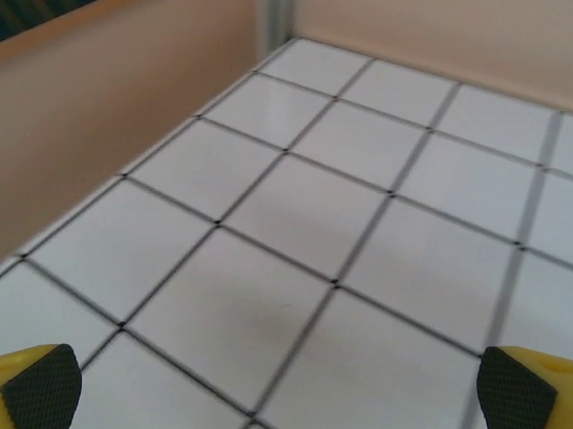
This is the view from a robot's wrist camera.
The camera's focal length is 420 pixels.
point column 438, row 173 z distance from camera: 0.359 m
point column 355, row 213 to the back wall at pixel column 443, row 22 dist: 0.273 m
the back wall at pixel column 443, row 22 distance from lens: 0.456 m
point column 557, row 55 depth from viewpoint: 0.420 m
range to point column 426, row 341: 0.257 m
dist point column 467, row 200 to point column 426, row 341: 0.134 m
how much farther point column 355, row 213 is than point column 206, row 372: 0.086 m
